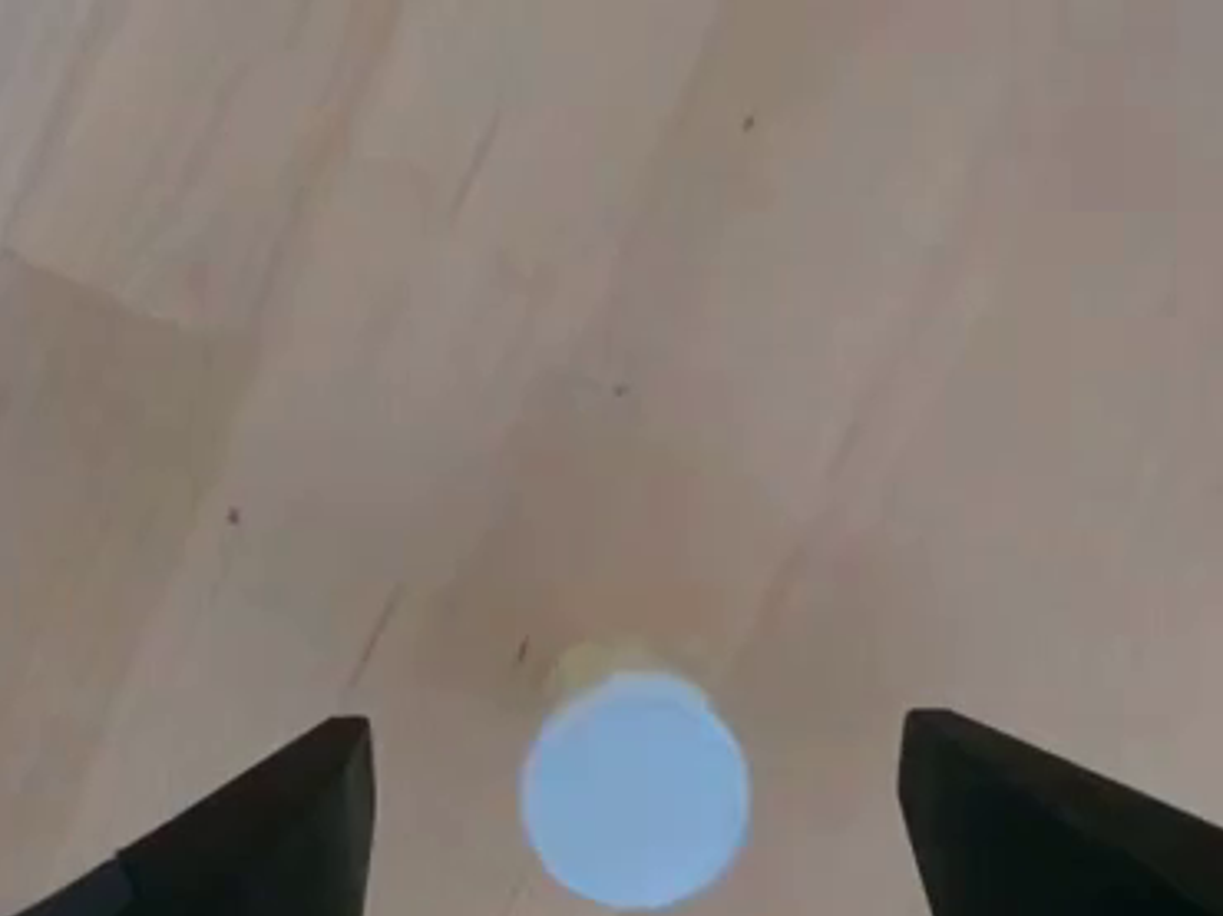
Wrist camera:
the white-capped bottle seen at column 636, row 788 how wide Approximately 2.7cm.
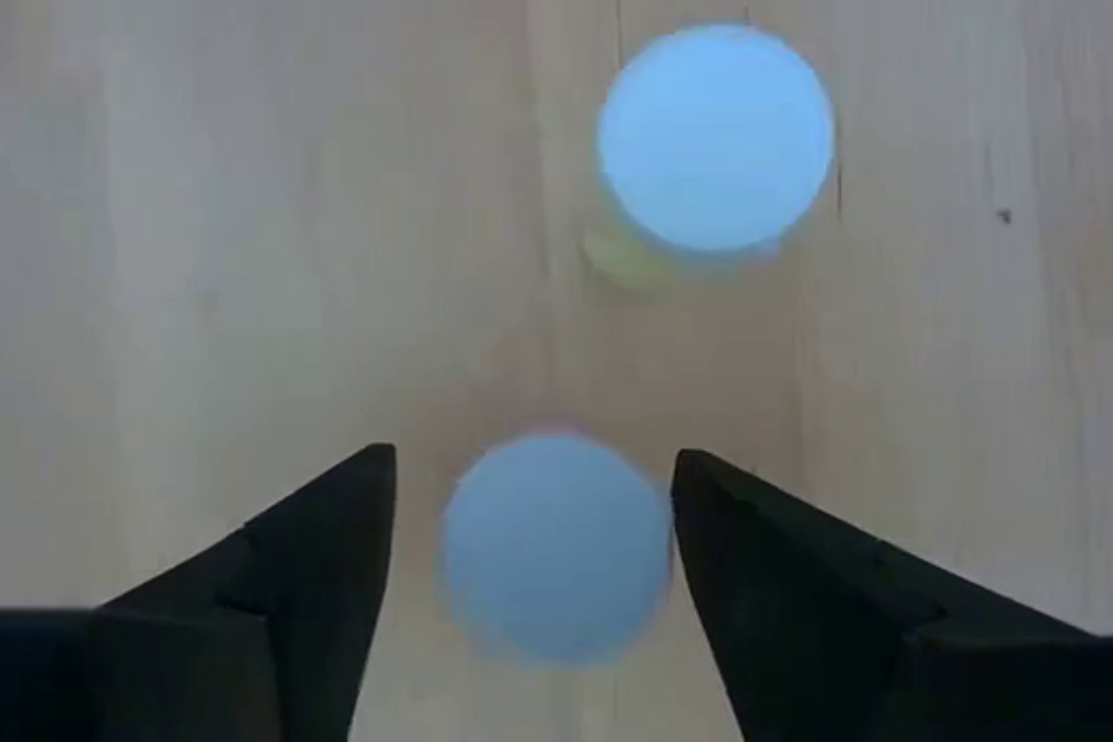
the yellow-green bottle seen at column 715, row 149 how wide Approximately 2.6cm.
